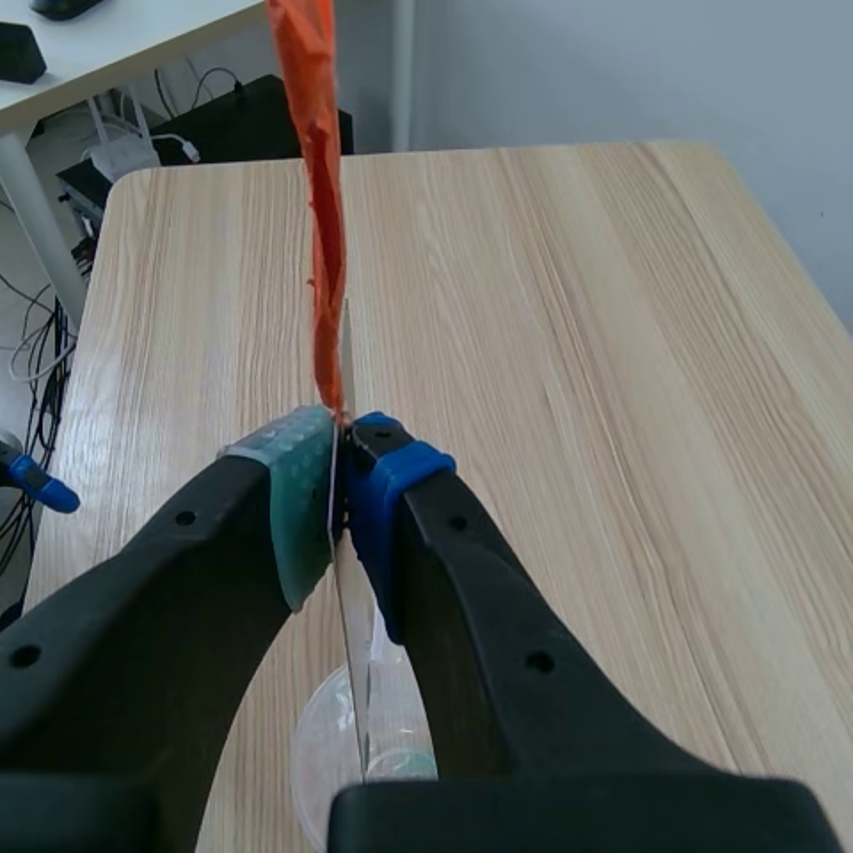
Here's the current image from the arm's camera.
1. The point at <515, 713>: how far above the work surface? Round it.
33 centimetres
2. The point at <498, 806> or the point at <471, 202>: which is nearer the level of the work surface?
The point at <471, 202>
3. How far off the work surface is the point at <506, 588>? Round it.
32 centimetres
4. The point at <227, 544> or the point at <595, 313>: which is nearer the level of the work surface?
The point at <595, 313>
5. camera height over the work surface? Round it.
39 centimetres
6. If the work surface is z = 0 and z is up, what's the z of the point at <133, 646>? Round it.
32 centimetres
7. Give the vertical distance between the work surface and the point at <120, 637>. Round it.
32 centimetres
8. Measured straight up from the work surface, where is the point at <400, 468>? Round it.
31 centimetres
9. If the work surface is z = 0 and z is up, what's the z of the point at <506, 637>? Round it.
33 centimetres
